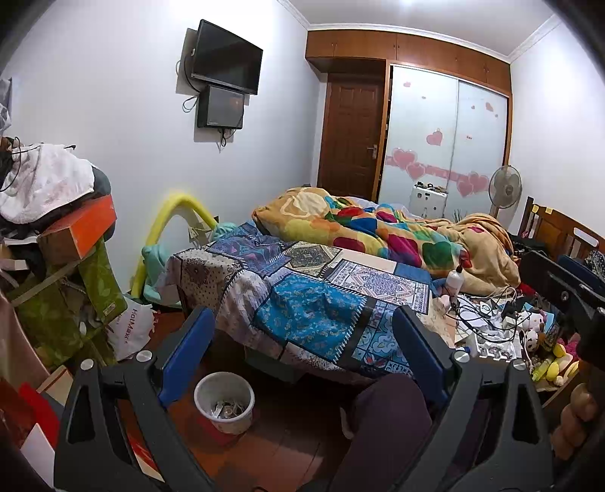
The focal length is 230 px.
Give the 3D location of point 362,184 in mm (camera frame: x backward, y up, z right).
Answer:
(-3127, 849, 838)

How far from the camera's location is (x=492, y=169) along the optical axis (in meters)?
1.896

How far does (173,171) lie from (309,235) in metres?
0.936

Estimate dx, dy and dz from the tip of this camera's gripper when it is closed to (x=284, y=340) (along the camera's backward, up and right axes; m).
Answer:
(-0.447, -0.218, -0.049)

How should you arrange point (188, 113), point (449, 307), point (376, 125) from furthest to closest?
1. point (376, 125)
2. point (188, 113)
3. point (449, 307)

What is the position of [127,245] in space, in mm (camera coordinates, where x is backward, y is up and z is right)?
(-1004, -8, -966)

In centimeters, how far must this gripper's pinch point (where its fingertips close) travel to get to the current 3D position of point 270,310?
52.0

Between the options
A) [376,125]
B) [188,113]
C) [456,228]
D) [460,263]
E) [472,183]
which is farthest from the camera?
[376,125]

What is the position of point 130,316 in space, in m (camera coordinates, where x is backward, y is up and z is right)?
(-0.790, -0.322, -0.776)

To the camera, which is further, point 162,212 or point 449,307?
point 162,212

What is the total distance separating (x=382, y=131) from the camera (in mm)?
2272

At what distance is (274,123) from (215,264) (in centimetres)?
193.0

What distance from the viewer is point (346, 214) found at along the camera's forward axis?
1.205m

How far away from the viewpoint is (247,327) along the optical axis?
613 millimetres

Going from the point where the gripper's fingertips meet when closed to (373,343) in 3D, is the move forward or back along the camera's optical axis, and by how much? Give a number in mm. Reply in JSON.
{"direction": "forward", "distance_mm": 417}

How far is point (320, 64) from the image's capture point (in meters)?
2.412

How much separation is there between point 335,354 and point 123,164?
125.4cm

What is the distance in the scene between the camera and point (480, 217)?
40.18 inches

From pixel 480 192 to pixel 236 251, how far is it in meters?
2.667

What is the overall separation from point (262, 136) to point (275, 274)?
1.716 m

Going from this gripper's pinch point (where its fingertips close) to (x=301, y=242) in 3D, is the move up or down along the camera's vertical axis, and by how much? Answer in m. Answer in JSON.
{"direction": "up", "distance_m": 0.045}

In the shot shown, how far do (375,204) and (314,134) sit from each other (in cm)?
205.6

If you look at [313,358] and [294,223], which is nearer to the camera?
[313,358]

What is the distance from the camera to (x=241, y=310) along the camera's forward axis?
616mm

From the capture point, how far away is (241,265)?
2.228ft

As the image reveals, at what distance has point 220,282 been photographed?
2.131ft
